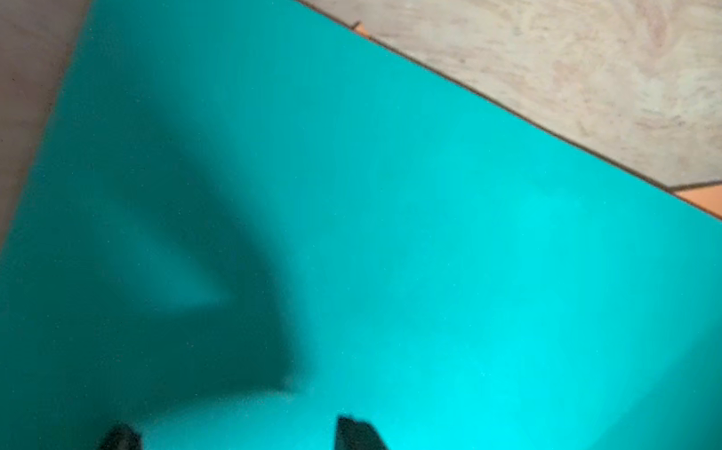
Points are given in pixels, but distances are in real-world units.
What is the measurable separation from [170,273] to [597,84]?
0.105 m

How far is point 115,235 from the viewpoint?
94 mm

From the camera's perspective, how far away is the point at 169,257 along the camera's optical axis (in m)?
0.100

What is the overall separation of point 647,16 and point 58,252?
141 mm

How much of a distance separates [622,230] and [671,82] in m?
0.037

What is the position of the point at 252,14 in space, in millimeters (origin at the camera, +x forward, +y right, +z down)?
(100, -19, -34)

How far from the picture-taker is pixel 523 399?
0.489 feet

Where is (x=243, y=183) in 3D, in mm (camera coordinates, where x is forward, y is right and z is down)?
(105, -21, -7)

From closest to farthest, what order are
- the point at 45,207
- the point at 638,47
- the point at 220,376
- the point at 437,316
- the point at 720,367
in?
the point at 45,207 → the point at 220,376 → the point at 437,316 → the point at 638,47 → the point at 720,367

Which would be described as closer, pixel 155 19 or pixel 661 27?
pixel 155 19

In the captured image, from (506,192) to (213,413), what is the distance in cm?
7.3

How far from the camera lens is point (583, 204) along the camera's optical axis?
5.89 inches

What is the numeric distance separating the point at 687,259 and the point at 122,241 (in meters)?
0.139

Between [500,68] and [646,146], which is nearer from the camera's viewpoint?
[500,68]

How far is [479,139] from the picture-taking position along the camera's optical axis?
13.1cm

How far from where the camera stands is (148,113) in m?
0.093

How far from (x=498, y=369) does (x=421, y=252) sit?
0.032 metres

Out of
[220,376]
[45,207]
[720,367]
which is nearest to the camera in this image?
[45,207]

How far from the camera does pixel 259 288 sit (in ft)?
0.361

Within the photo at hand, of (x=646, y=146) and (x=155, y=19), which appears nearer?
(x=155, y=19)

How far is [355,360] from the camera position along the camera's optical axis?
124 millimetres

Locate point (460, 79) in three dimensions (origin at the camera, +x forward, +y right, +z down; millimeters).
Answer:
(127, 20, -29)

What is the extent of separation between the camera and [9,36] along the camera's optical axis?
80mm
